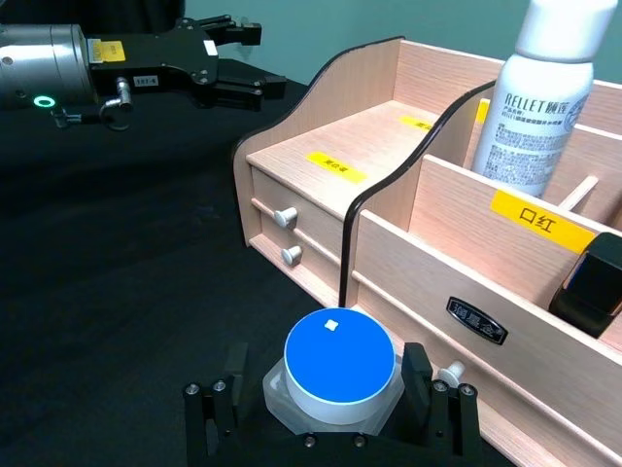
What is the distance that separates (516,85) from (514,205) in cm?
6.1

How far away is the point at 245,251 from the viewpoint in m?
0.323

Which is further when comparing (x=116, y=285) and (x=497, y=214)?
(x=116, y=285)

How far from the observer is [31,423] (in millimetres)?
214

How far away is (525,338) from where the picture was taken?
6.47 inches

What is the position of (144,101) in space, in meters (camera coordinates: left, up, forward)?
(0.255, 0.206, 0.592)

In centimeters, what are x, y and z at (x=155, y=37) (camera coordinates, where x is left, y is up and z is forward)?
(12.4, 15.9, 30.8)

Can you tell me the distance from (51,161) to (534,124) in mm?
492

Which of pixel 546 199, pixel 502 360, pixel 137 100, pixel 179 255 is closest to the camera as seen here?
pixel 502 360

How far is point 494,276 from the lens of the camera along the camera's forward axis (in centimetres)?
23.2

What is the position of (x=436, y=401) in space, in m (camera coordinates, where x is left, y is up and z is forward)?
(-0.044, -0.057, 0.130)

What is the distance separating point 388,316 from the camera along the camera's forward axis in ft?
0.790

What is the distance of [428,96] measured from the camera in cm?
33.7

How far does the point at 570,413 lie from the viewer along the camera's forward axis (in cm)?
16.4

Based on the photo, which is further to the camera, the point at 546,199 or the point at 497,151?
the point at 546,199

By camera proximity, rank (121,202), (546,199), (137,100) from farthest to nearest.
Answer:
(137,100)
(121,202)
(546,199)

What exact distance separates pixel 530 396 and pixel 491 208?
97 mm

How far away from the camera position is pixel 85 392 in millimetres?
227

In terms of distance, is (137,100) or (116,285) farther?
(137,100)

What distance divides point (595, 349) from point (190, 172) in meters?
0.386

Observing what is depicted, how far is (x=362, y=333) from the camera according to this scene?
0.188 meters

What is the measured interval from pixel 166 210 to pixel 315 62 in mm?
388

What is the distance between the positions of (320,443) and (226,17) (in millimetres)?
359
